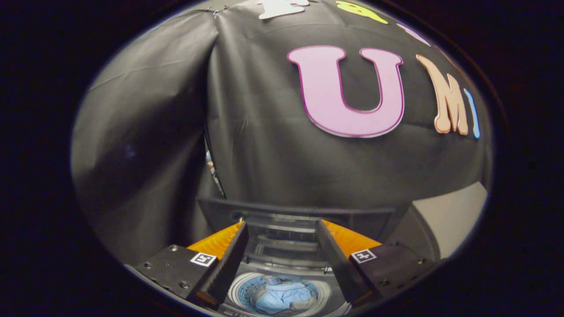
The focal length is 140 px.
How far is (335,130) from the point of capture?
13.41 inches

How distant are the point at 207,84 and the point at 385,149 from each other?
554mm

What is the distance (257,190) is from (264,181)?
4.4cm

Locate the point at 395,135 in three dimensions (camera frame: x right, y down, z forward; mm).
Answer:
(287, -86, 293)

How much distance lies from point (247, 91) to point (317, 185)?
0.36 meters

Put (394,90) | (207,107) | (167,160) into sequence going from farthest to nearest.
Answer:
1. (207,107)
2. (167,160)
3. (394,90)

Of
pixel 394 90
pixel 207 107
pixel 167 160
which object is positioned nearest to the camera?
pixel 394 90

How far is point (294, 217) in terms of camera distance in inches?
7.45

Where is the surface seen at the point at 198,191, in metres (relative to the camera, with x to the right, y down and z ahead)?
(-0.280, 0.101, 0.393)

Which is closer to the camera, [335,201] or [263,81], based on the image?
[263,81]

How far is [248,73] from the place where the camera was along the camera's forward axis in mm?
319

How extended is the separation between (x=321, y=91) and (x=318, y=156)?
7.60 inches

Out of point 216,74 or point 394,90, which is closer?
point 394,90

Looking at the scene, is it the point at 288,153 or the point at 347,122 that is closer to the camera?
the point at 347,122

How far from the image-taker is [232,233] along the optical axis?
4.50 inches

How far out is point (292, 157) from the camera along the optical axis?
15.51 inches

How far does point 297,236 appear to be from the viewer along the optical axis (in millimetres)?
188

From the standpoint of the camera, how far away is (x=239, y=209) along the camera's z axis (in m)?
0.20

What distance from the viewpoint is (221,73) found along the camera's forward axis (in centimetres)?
31.4

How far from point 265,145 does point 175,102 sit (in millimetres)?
302

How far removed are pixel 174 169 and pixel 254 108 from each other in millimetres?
297

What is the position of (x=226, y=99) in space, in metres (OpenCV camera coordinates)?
(-0.167, -0.210, 0.347)

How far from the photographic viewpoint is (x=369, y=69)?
0.24 meters
